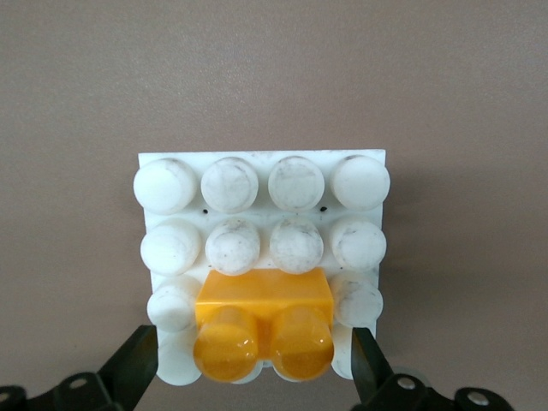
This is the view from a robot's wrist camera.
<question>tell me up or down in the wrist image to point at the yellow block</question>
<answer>It's up.</answer>
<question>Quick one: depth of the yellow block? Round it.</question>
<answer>Close to 15 centimetres.</answer>
